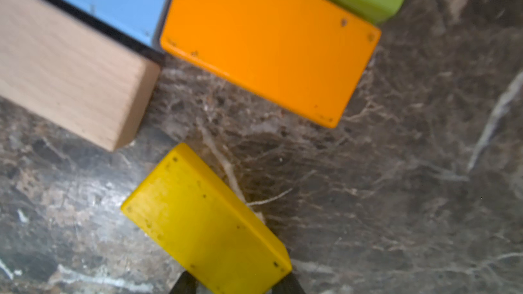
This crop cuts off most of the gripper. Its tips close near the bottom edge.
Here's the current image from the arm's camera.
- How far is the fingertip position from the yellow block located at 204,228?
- That's about 3.5 cm.
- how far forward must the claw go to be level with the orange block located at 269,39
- 0.6 cm ahead.
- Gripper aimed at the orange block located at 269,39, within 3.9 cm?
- nope
